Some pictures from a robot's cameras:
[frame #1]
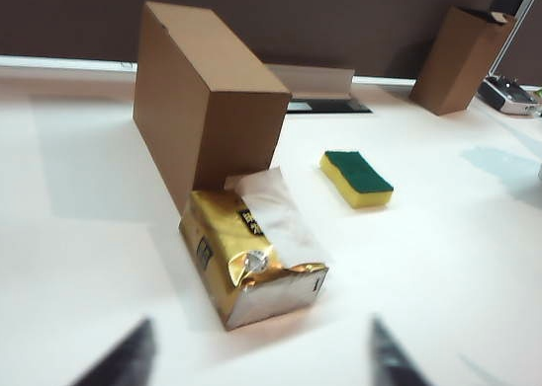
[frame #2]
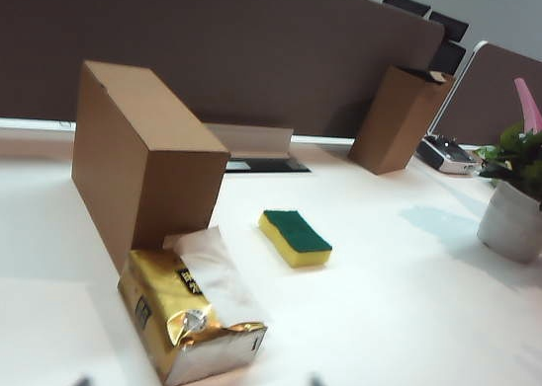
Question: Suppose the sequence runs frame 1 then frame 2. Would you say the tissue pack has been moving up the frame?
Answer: no

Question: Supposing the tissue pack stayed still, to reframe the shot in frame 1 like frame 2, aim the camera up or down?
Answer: up

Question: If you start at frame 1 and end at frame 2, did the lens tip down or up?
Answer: up

